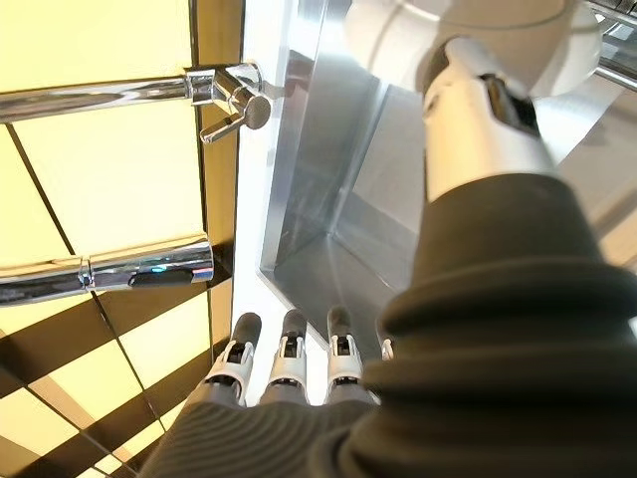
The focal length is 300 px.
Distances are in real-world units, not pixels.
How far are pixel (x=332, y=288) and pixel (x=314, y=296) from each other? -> 0.049 meters
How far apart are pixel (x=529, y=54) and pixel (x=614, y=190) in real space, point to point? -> 0.354 meters
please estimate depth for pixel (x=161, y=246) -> 0.222 meters
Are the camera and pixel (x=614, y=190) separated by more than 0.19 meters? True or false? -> True
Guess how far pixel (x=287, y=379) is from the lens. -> 0.099 meters
